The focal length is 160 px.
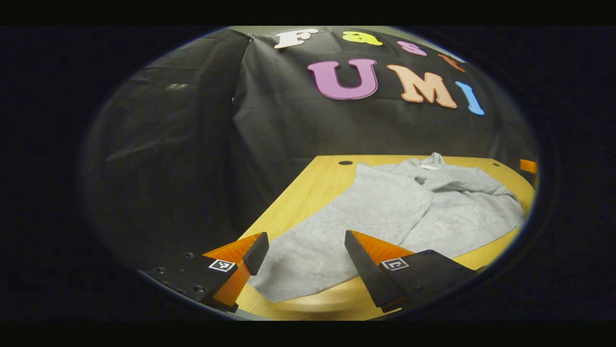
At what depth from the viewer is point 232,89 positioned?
546 mm

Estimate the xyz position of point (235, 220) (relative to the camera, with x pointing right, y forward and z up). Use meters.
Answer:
(-0.369, 0.696, -0.256)

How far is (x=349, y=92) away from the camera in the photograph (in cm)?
52.4

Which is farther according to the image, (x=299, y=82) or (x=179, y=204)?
(x=299, y=82)

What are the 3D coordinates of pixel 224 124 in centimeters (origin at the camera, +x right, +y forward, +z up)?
(-35.4, 55.5, 25.5)

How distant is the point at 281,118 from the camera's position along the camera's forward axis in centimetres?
64.2

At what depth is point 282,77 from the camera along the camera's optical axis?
1.791 ft

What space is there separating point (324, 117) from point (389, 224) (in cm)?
55.4

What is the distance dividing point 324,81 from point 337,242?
2.109ft

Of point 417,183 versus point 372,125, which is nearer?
point 417,183

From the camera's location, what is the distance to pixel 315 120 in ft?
2.032

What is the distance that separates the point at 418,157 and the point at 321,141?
1.474ft

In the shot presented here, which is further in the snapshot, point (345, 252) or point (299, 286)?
point (345, 252)

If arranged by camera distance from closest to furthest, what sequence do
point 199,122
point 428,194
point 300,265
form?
point 300,265 → point 428,194 → point 199,122

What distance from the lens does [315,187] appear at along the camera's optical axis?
376 mm

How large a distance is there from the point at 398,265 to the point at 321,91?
667 millimetres

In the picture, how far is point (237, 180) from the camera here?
2.373 ft

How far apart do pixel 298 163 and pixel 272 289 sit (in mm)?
650

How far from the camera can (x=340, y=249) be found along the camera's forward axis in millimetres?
168

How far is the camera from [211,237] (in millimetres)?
495

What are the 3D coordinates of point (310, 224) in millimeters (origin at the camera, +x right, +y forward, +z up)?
(4, 226, -84)

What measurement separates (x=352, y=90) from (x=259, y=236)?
64.1cm

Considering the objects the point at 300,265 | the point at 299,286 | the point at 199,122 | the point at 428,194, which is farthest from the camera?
the point at 199,122
